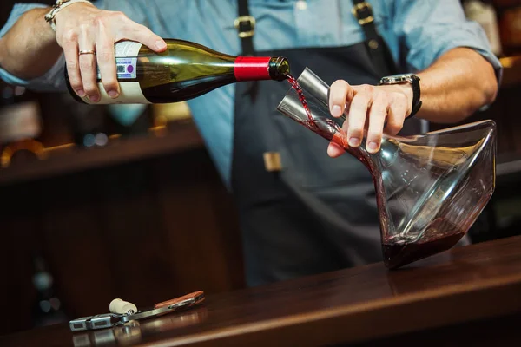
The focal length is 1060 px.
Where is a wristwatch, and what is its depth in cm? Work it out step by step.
Position in the image: (412, 82)
Endpoints: (394, 75), (420, 107)
Apparent span = sqrt((420 - 394)**2 + (107 - 75)**2) = 41 px
Real span ~ 5.5 cm
Depth = focal length * real span / apparent span = 1060 * 5.5 / 41 = 142.2 cm
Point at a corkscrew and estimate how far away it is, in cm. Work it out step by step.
Position in the image: (133, 313)
Endpoints: (69, 325), (204, 297)
Apparent span = sqrt((204 - 69)**2 + (325 - 297)**2) = 138 px
Real span ~ 17.1 cm
Depth = focal length * real span / apparent span = 1060 * 17.1 / 138 = 131.3 cm
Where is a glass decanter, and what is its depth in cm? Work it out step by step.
Position in the image: (412, 176)
Endpoints: (287, 93), (475, 218)
Apparent span = sqrt((475 - 287)**2 + (218 - 93)**2) = 226 px
Real span ~ 27.3 cm
Depth = focal length * real span / apparent span = 1060 * 27.3 / 226 = 128.0 cm
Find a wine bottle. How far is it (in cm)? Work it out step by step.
Position in the image: (181, 72)
Endpoints: (67, 81), (287, 63)
Apparent span = sqrt((287 - 67)**2 + (81 - 63)**2) = 221 px
Real span ~ 29.5 cm
Depth = focal length * real span / apparent span = 1060 * 29.5 / 221 = 141.5 cm
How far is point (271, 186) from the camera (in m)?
1.793
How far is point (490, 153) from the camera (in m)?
1.279
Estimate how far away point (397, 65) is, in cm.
180.2
